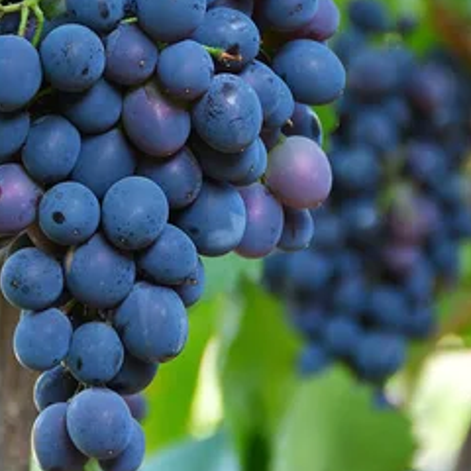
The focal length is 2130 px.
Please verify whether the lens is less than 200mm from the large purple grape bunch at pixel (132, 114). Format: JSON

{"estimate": false}

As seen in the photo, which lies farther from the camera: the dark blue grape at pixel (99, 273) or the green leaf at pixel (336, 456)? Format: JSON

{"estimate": "green leaf"}

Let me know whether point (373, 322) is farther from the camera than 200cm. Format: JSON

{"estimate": false}

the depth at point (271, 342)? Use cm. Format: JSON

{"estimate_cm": 108.8}

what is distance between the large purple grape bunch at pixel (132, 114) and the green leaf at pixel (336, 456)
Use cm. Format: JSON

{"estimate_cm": 48.8}

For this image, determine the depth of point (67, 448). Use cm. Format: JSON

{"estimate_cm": 54.1}

